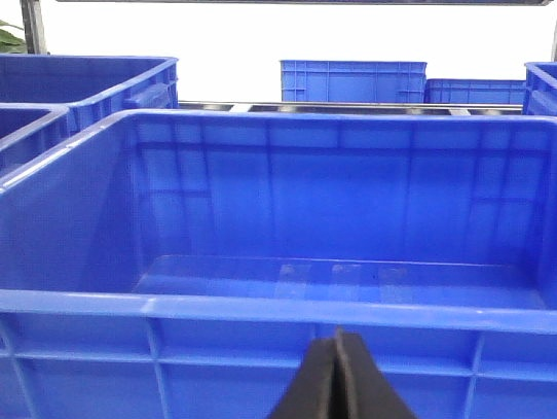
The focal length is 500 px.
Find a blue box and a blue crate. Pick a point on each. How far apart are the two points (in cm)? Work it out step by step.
Blue box: at (31, 128), depth ≈ 44.0 cm
Blue crate: at (306, 79), depth ≈ 151.3 cm
Offset in the image plane ≈ 42.0 cm
Depth offset = 151.3 - 44.0 = 107.3 cm
Total distance = sqrt(offset in the image plane^2 + depth offset^2) = sqrt(42.0^2 + 107.3^2) = 115.2 cm
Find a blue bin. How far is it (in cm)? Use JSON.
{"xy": [58, 81], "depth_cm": 81.6}
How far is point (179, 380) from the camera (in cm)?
23.0
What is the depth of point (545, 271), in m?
0.486
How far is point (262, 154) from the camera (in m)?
0.501
